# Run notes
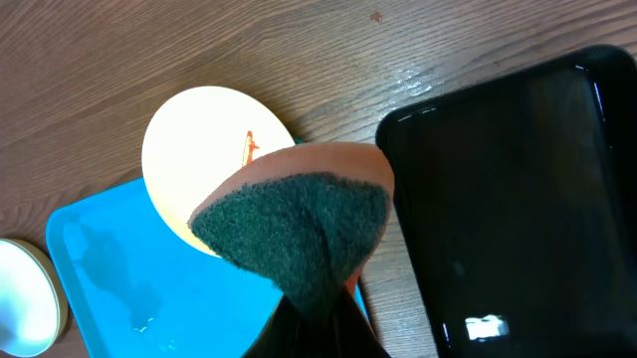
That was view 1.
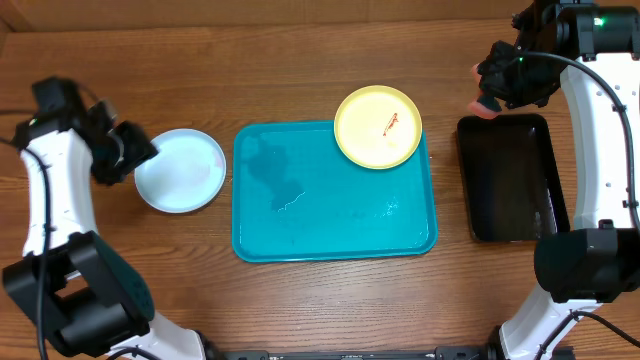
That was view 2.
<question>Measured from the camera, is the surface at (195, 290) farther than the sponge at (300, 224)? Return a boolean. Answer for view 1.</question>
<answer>true</answer>
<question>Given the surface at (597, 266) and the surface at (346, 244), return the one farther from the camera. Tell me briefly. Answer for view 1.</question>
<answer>The surface at (597, 266), I'd say.</answer>
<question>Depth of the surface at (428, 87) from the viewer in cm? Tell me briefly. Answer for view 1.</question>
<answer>Looks like 29.8cm.</answer>
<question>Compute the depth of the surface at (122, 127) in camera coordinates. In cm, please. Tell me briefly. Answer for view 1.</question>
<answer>Close to 40.2cm.</answer>
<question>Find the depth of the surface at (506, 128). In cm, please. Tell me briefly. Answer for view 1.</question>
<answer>Approximately 28.5cm.</answer>
